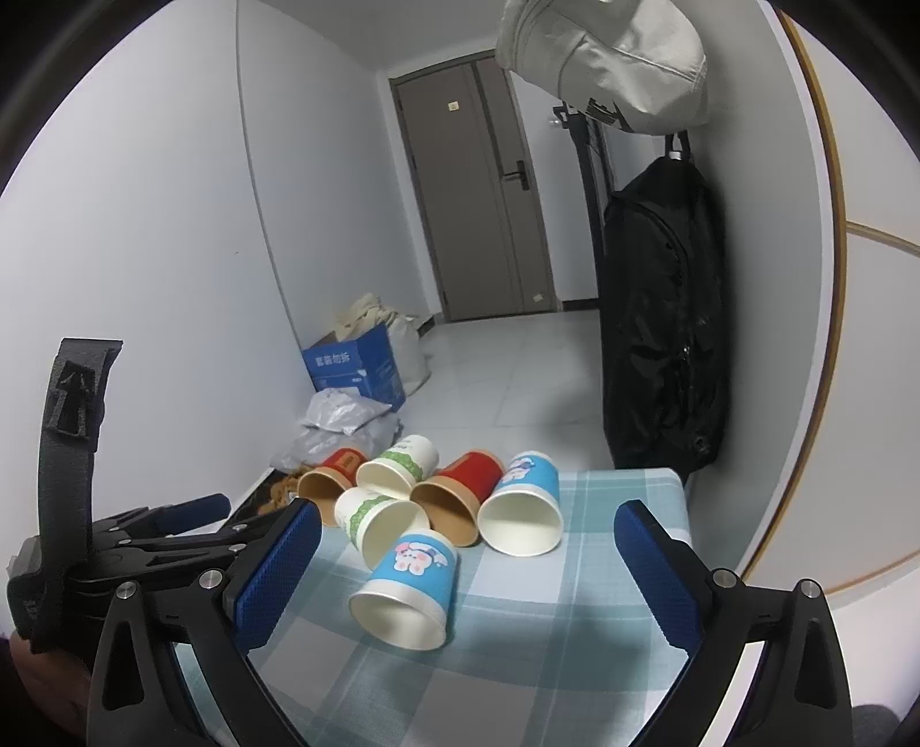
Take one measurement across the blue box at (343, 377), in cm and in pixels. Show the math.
True size: about 35.1 cm
Opposite edges: (314, 386), (395, 362)
Size in the image = sqrt((395 - 314)^2 + (386 - 362)^2) = 84 px
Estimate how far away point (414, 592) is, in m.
0.201
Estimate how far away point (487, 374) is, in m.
1.658
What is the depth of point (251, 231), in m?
1.027
